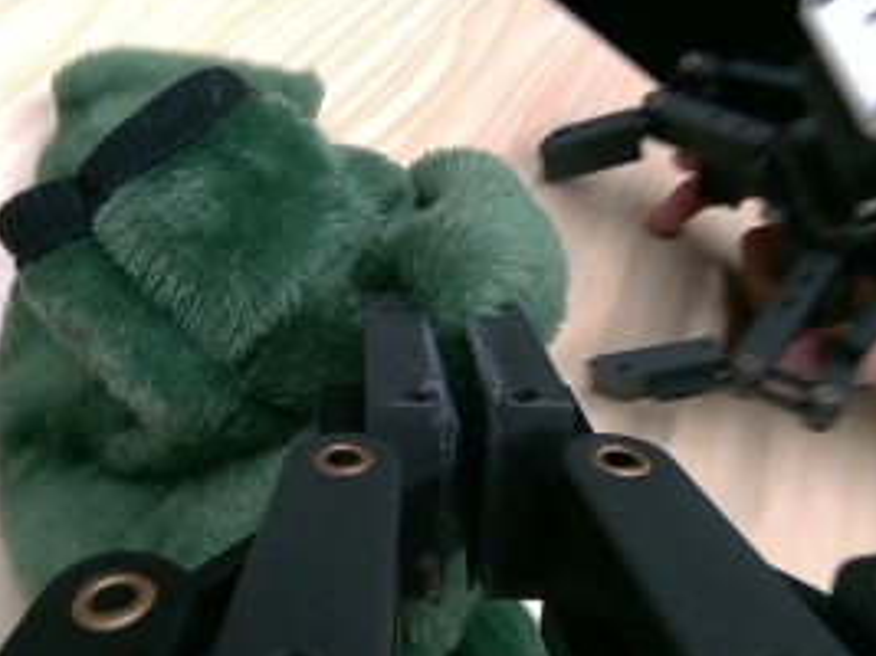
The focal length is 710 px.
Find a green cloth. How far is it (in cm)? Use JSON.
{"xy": [221, 283], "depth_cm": 12.2}
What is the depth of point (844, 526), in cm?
26.8
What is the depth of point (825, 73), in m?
0.199
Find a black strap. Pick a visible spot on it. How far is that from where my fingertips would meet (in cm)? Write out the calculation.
Where the fingertips would meet: at (438, 342), depth ≈ 11.2 cm
Black strap: at (123, 168), depth ≈ 12.3 cm
Forward = object depth - fingertip depth = 12.3 - 11.2 = 1.1 cm
Right of the fingertips ≈ -5.4 cm
Down from the fingertips ≈ -3.0 cm
Distance = √(forward² + right² + down²) = √(1.1² + (-5.4)² + (-3.0)²) = 6.3 cm
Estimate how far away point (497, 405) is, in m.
0.078
